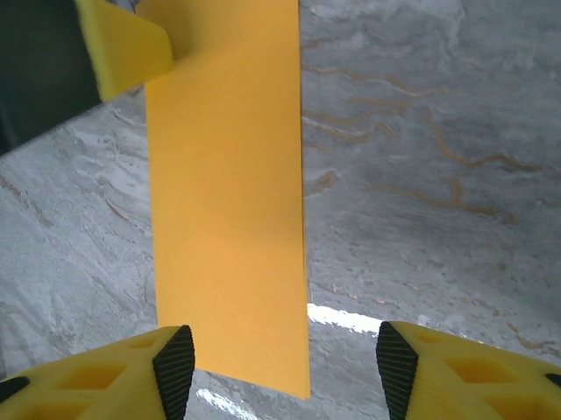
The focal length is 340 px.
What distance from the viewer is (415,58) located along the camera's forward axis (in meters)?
0.113

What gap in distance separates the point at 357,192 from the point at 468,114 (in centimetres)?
4.4

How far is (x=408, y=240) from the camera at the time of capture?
12.1cm

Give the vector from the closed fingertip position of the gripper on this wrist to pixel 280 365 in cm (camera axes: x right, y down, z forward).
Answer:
(-0.1, 3.7, 6.5)

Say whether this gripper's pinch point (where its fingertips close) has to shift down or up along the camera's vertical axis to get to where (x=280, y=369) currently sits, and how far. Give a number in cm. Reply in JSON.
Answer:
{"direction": "down", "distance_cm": 3.9}

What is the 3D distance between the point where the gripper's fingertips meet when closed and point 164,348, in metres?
0.033

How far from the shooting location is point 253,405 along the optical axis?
0.170 meters

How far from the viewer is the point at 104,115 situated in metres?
0.207

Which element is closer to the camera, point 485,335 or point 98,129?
point 485,335

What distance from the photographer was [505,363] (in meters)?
0.066

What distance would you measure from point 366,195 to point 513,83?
5.6 centimetres

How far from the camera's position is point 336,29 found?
12.6 cm

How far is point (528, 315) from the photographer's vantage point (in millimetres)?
105

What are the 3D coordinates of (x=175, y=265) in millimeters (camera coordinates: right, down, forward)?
(-58, 30, 189)

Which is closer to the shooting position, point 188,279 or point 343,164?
point 343,164

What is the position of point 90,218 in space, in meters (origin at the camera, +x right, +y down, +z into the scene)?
(-0.128, 0.005, 0.229)

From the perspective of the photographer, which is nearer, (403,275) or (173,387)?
(173,387)

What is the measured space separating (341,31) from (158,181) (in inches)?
4.74

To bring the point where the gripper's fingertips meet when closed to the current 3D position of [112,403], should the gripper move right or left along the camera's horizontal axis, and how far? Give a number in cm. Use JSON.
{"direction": "left", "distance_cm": 2.9}

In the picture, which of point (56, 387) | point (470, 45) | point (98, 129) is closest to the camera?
point (56, 387)

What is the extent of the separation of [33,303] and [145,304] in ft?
0.519

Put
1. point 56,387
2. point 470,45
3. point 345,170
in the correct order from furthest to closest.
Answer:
point 345,170, point 470,45, point 56,387

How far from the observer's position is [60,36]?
11.3cm

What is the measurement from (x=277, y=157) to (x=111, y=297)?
0.159 meters

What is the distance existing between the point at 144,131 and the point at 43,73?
0.075 meters

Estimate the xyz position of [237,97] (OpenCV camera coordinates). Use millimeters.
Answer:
(-20, -51, 153)

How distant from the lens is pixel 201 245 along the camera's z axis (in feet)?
0.578
